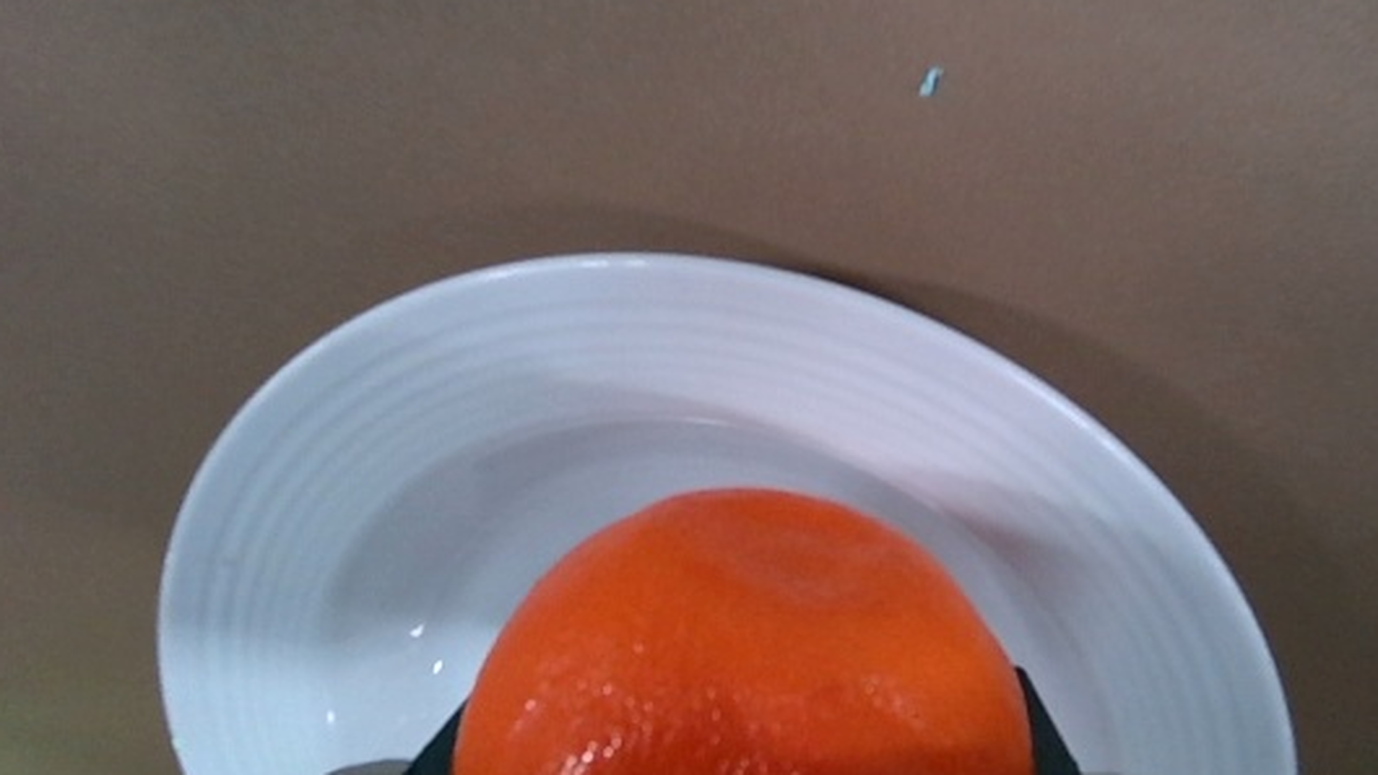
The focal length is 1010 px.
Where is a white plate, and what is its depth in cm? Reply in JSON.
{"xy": [687, 375], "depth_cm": 17.3}
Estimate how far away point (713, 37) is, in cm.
17.1
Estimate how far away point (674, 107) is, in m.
0.177
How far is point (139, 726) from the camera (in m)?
0.255
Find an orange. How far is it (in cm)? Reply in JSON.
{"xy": [739, 721], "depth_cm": 10.7}
